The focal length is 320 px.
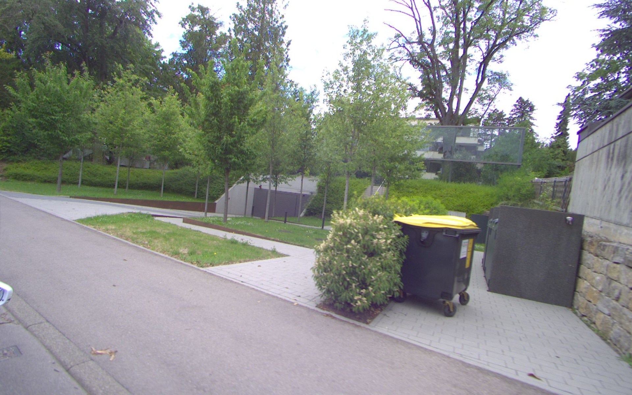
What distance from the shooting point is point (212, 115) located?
1124 centimetres

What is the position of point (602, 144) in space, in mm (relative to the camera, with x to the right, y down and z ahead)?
(5915, -1224, 6741)

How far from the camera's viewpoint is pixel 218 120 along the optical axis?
36.6 ft

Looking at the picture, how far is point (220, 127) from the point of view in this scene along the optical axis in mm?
11254

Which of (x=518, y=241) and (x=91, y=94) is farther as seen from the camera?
(x=91, y=94)

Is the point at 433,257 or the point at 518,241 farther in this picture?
the point at 518,241

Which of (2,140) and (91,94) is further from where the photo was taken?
(2,140)

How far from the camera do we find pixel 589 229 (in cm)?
688

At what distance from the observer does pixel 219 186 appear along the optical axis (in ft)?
84.3

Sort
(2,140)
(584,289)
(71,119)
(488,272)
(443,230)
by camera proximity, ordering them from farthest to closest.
1. (2,140)
2. (71,119)
3. (488,272)
4. (584,289)
5. (443,230)

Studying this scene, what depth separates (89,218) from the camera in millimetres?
9694

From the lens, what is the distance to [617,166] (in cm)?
586

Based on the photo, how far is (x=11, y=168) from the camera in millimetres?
21411

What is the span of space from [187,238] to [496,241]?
7083 millimetres

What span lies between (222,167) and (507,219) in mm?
9115

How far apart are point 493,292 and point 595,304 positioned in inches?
59.7

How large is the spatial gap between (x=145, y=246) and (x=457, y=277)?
20.3ft

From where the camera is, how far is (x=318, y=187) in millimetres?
22953

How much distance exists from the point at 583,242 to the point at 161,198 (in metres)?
22.4

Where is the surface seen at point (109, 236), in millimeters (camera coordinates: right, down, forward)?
(-4839, 674, 7557)

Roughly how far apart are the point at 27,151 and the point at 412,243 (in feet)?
94.3

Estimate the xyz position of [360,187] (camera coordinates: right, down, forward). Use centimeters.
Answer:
(307, -131, 2291)

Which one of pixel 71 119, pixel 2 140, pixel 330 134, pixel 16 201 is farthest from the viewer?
pixel 2 140
